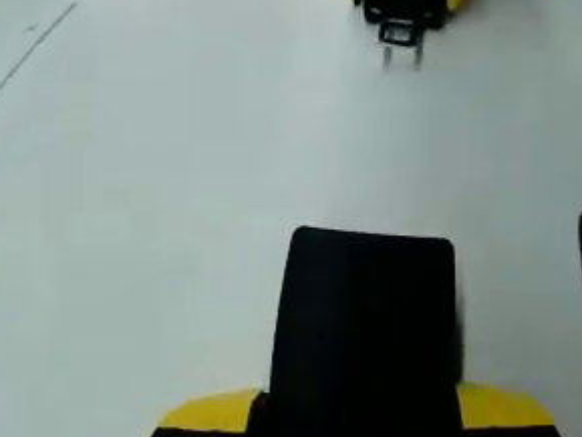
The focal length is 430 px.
**Question:** depth from camera for point 61,284
Measure in centimetres.
**Answer:** 16.4 cm

**Question:** For this image, determine the depth of point 450,41. Measure in centimetres.
**Answer:** 21.6 cm

**Question:** how about point 411,164, is it farther than 30 cm from the camera
**Answer:** No

**Question:** I want the one farther from the camera, point 319,125 or point 63,373.
**Answer:** Point 319,125

**Question:** From the viewpoint of this shot, is point 186,214 under 12 cm away?
**Answer:** No

**Question:** distance camera point 133,222
Measure in centimetres.
**Answer:** 17.7 cm

